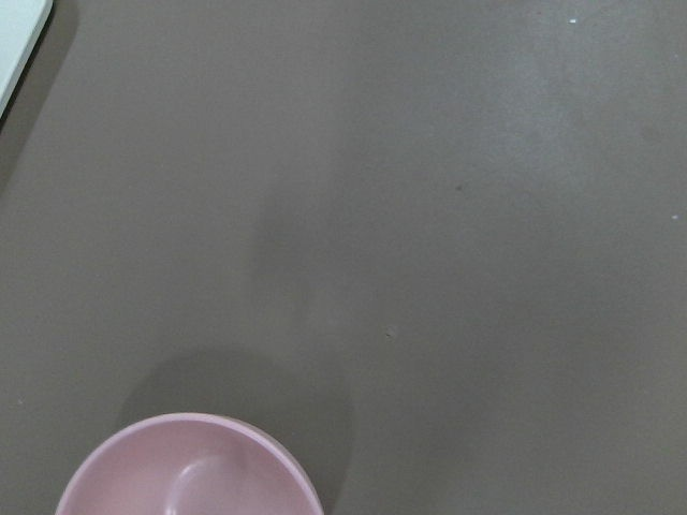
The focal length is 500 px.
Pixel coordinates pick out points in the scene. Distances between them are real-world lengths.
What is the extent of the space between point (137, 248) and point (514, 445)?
24.7cm

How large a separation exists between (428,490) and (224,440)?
0.377 ft

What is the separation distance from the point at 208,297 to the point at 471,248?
157 millimetres

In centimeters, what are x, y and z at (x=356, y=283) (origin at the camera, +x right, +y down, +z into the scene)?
(0.7, 1.6, 28.9)

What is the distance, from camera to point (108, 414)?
29.5 centimetres

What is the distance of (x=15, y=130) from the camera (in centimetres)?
32.4

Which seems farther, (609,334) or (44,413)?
(44,413)

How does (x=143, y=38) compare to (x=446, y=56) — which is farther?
(x=143, y=38)

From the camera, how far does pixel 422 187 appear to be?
29.2cm

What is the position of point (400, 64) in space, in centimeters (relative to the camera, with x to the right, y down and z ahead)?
(3.4, -11.6, 30.2)

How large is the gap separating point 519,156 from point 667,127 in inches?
3.31

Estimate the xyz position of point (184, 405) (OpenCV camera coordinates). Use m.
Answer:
(-0.094, 0.088, 0.291)

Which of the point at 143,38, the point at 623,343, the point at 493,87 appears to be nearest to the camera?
the point at 623,343

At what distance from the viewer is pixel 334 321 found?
0.944ft

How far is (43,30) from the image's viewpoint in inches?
13.00

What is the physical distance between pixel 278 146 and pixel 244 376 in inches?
5.47

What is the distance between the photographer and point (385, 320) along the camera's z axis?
28.5 cm

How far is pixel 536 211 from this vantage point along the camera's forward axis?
0.28 metres

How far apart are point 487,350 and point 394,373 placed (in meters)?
0.05

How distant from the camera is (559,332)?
27.5 cm

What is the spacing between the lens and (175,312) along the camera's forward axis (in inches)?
11.74

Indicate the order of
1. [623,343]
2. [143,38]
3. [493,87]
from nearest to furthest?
[623,343] → [493,87] → [143,38]
